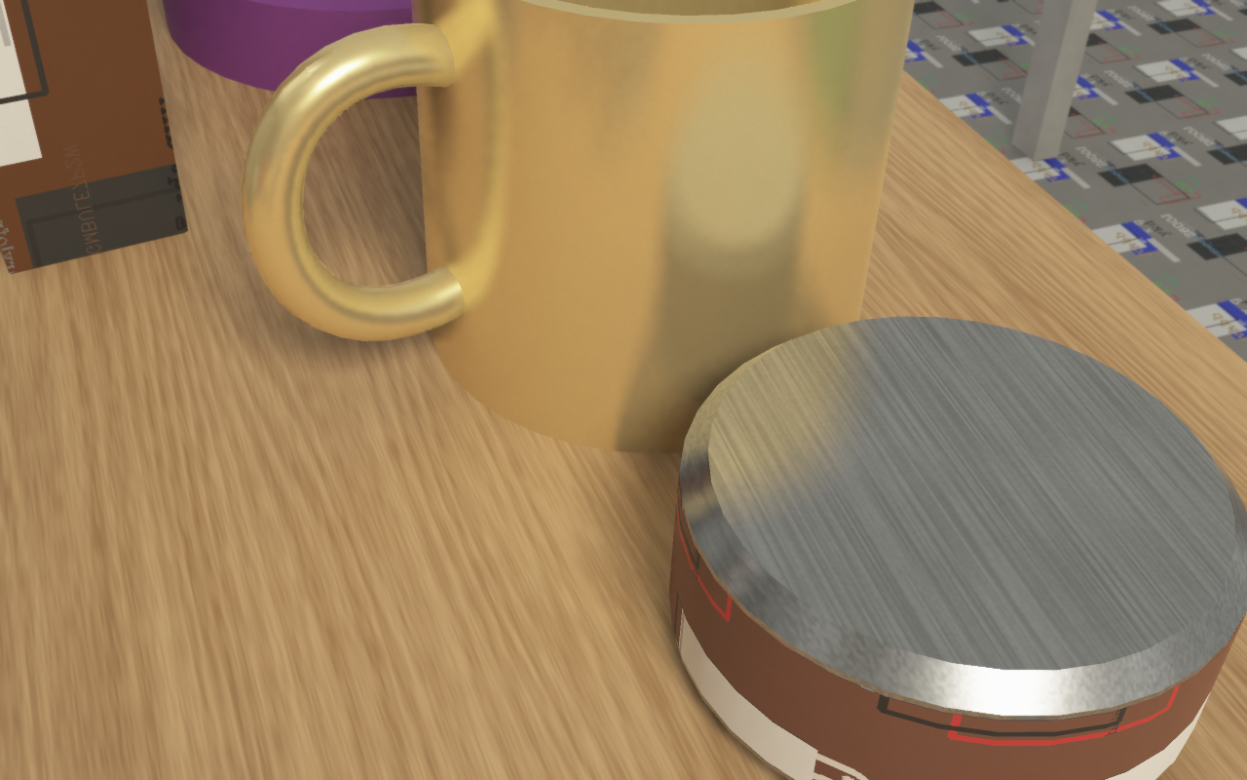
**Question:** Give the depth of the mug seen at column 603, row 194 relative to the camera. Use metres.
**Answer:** 0.233 m

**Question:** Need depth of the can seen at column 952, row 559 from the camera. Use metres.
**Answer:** 0.199 m

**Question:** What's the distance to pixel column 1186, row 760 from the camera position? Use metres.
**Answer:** 0.217 m

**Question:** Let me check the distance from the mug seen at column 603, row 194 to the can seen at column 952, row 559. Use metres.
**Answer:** 0.081 m

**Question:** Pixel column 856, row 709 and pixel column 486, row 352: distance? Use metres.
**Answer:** 0.107 m

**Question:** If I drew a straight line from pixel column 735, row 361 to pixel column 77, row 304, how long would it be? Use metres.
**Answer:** 0.139 m

